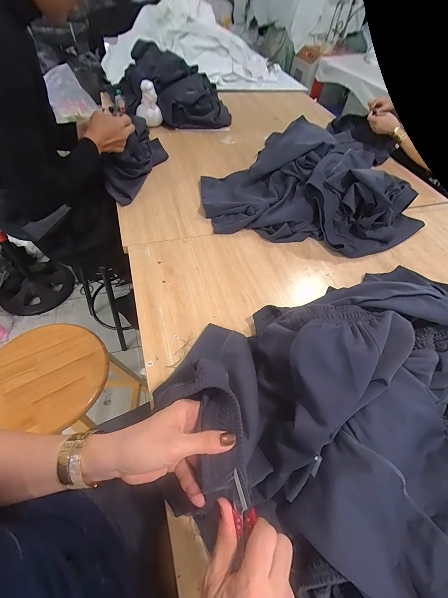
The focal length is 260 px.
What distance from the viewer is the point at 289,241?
29.85 inches

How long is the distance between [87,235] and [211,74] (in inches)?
50.23

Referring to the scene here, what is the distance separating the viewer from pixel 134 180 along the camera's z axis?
0.85m

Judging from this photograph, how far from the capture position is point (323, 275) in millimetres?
697

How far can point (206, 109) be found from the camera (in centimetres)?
110.0

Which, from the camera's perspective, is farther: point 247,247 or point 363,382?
point 247,247

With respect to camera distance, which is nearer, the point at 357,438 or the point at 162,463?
the point at 162,463

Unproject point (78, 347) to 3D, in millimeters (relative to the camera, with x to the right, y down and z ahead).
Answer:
(-377, 126, 678)

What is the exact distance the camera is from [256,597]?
0.19 meters

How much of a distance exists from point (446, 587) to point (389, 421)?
168 millimetres

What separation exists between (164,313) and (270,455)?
0.34m

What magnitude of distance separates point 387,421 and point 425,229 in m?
0.77

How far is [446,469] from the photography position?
1.097 ft

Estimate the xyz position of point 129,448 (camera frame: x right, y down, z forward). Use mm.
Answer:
(-86, 136, 239)

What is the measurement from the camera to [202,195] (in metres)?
0.84

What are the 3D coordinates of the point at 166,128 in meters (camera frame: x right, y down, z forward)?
(-0.237, -0.703, 1.085)

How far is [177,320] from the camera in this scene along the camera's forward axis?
57.5cm

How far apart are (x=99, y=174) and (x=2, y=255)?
1.05 m

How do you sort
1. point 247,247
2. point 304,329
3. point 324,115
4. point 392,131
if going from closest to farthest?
point 304,329 < point 247,247 < point 392,131 < point 324,115

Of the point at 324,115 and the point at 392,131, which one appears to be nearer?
the point at 392,131

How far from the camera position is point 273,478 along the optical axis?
0.35m

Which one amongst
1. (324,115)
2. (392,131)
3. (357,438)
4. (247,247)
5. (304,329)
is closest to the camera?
(357,438)

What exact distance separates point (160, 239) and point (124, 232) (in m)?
0.10
